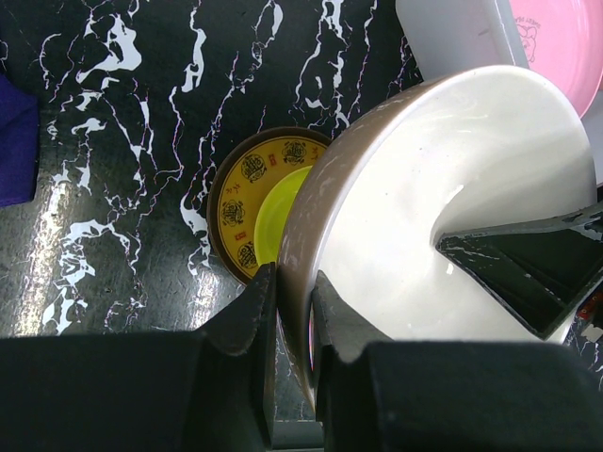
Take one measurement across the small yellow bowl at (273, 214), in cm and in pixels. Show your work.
Physical size ≈ 7.3 cm
Opposite edges: (257, 262), (290, 174)
Size in the image = √((290 − 257)² + (262 − 174)²) = 94 px
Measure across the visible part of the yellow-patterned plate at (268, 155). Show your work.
Physical size ≈ 12.5 cm
Opposite edges: (218, 254), (290, 127)
Size in the image = √((290 − 218)² + (254 − 127)²) = 146 px
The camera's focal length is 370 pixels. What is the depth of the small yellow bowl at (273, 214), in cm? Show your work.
Depth = focal length × physical size / size in the image = 370 × 7.3 / 94 = 28.7 cm
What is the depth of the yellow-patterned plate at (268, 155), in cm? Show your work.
Depth = focal length × physical size / size in the image = 370 × 12.5 / 146 = 31.7 cm
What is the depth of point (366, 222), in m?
0.195
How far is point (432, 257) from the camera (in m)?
0.230
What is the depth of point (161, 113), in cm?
28.9
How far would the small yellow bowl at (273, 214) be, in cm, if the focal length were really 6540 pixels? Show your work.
Depth = focal length × physical size / size in the image = 6540 × 7.3 / 94 = 507.9 cm
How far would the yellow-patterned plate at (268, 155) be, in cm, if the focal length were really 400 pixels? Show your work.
Depth = focal length × physical size / size in the image = 400 × 12.5 / 146 = 34.2 cm
